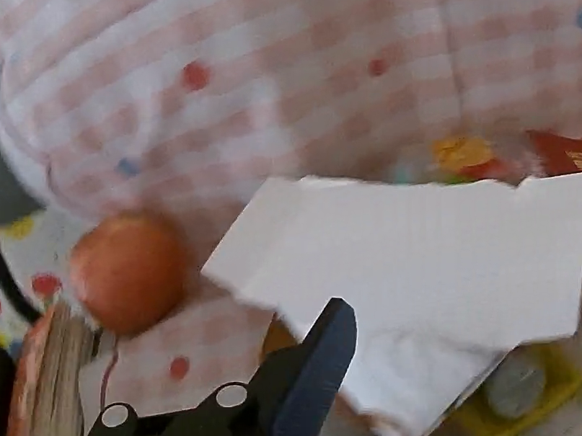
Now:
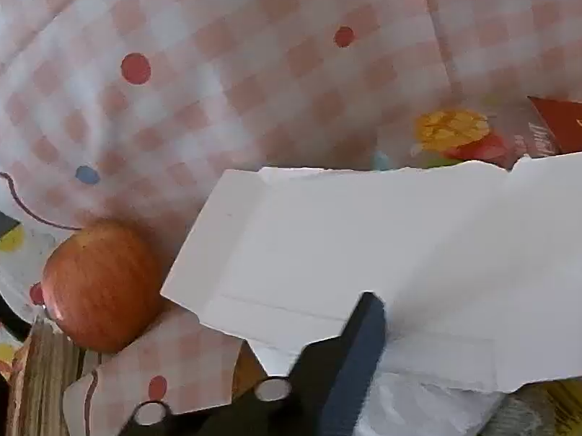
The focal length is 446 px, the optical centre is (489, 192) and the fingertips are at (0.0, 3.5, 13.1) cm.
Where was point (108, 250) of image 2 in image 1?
[136, 240]
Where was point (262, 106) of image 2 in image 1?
[302, 120]
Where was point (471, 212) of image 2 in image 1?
[480, 222]
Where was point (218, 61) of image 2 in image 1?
[269, 77]
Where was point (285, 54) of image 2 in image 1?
[327, 77]
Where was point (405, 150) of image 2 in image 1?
[423, 167]
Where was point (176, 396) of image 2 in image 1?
[198, 373]
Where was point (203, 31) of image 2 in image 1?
[260, 50]
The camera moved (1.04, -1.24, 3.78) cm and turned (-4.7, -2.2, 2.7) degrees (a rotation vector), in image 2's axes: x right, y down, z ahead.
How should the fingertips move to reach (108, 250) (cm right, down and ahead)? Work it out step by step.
Same point in image 1: (136, 240)
Lens distortion: too large to triangulate
Depth ≈ 17.6 cm
Right of the camera ≈ -20.9 cm
Down from the camera ≈ 3.2 cm
Offset = (right, down, depth) − fingertips = (-20.9, 3.2, 17.6) − (0.0, 3.5, 13.1) = (-20.9, -0.3, 4.5) cm
If I closed now, would that point be between the fingertips? no
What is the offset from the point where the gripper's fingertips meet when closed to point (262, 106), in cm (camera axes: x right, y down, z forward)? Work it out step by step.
Same point in image 1: (302, 120)
Lens distortion: too large to triangulate
Depth ≈ 17.5 cm
Right of the camera ≈ -9.9 cm
Down from the camera ≈ -3.8 cm
Offset = (right, down, depth) − fingertips = (-9.9, -3.8, 17.5) − (0.0, 3.5, 13.1) = (-9.9, -7.3, 4.4) cm
If I closed now, would that point be between the fingertips? no
